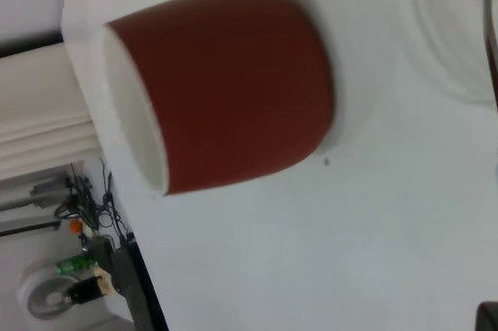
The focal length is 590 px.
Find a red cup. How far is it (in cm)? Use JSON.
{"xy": [219, 72], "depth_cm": 24.9}
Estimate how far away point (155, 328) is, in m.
1.320
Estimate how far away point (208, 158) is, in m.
0.257
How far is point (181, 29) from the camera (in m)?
0.249
